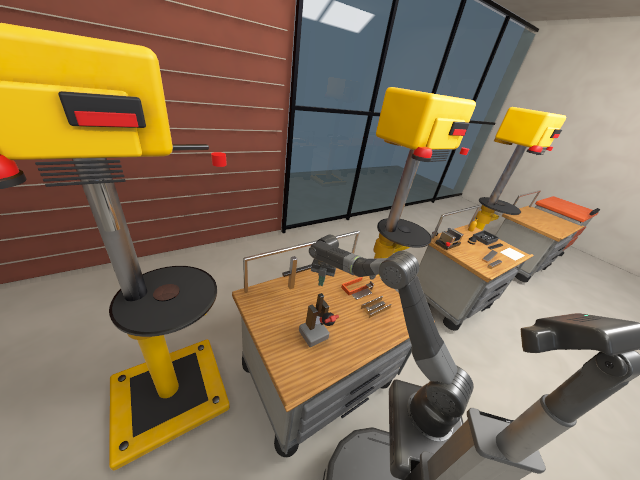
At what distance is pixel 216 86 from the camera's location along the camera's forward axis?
2.338 meters

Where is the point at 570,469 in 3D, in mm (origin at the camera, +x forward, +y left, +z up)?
(1656, -1616, -1480)

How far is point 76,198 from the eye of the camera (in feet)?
7.251

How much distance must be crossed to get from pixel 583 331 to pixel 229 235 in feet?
10.589

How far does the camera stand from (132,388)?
5.350 feet

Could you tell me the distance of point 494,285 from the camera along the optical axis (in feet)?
7.278

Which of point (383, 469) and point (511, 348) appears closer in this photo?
point (383, 469)

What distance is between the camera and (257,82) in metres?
2.502

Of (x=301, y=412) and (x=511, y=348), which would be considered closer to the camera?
(x=301, y=412)

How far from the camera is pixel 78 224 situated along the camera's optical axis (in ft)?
7.591

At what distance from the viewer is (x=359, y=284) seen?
5.752ft

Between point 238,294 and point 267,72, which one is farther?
point 267,72

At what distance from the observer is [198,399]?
1630 millimetres

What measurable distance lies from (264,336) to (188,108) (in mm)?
2147

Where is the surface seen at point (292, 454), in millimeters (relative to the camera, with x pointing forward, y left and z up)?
(1471, 158, -1229)

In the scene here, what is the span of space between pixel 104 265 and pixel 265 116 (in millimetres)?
2239

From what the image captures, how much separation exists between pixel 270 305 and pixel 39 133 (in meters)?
1.144

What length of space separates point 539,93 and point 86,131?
6213 mm

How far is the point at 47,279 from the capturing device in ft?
7.712

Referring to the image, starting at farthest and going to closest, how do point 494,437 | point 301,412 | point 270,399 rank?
point 270,399 > point 301,412 > point 494,437

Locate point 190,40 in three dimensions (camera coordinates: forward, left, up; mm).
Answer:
(2081, 1050, 1617)

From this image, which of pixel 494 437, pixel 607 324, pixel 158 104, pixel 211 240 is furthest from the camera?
pixel 211 240

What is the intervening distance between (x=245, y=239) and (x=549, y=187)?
528.6cm
